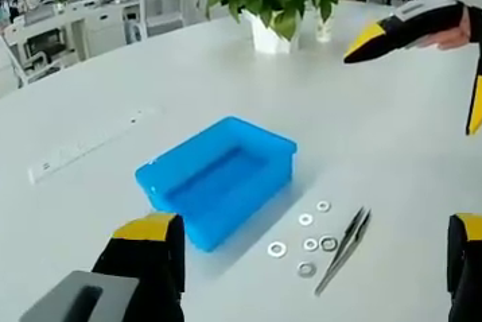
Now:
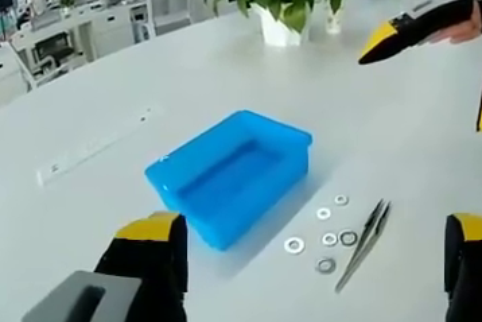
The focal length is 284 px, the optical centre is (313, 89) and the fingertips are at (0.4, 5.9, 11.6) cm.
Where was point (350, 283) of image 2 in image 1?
[330, 287]
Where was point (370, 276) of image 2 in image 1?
[352, 280]
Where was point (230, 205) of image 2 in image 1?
[217, 208]
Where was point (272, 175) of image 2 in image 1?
[257, 180]
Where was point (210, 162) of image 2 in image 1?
[198, 166]
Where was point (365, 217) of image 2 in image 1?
[346, 224]
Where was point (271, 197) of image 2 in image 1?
[256, 202]
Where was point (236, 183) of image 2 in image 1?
[222, 187]
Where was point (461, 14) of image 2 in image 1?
[450, 20]
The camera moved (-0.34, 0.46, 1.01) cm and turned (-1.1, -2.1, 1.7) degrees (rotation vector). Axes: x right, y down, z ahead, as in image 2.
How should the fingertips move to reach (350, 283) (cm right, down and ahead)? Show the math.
In image 1: (330, 287)
Lens distortion: too large to triangulate
Estimated depth ≈ 20.6 cm
Right of the camera ≈ 3.3 cm
Down from the camera ≈ 17.0 cm
Offset = (right, down, depth) − fingertips = (3.3, 17.0, 20.6) − (0.4, 5.9, 11.6) = (2.9, 11.1, 9.0) cm
Between the fingers? no
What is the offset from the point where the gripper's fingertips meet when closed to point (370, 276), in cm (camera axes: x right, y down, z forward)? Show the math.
In image 1: (352, 280)
Lens distortion: too large to triangulate
Estimated depth ≈ 21.1 cm
Right of the camera ≈ 5.1 cm
Down from the camera ≈ 16.7 cm
Offset = (right, down, depth) − fingertips = (5.1, 16.7, 21.1) − (0.4, 5.9, 11.6) = (4.7, 10.8, 9.5) cm
Between the fingers? no
